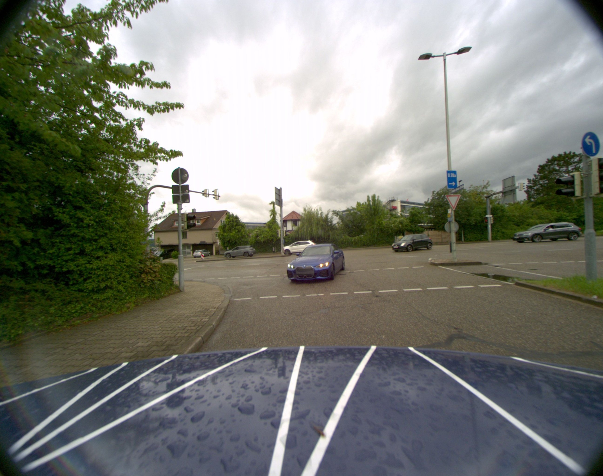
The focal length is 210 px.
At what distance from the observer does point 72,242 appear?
4056 mm

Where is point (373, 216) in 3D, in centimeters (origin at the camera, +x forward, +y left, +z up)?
(3211, -1071, 363)

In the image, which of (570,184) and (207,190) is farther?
(207,190)

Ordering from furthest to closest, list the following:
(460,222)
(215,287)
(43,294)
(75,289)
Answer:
(460,222), (215,287), (75,289), (43,294)

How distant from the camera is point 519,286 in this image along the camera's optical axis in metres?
5.90

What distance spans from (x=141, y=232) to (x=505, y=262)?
16062 mm

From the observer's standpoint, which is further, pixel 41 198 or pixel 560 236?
pixel 560 236

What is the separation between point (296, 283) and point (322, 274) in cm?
106

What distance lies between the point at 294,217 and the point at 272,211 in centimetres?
648

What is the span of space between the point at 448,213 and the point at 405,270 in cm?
2507

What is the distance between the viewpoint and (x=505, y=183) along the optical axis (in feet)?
84.2

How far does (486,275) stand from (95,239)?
12.2 metres

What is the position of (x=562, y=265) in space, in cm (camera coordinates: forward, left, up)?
(972, -1191, -115)

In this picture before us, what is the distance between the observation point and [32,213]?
12.0 ft

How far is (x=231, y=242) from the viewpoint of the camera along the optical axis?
37.4 metres

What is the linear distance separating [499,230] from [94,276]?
41.3 metres

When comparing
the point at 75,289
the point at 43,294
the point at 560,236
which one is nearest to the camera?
the point at 43,294

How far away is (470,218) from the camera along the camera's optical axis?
29116mm

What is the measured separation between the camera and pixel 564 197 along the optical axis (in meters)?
5.08

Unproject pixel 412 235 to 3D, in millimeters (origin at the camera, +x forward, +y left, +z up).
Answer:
(31541, -16340, 706)

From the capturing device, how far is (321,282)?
8887mm

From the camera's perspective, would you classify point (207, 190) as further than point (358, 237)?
No

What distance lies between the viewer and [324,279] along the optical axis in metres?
8.47
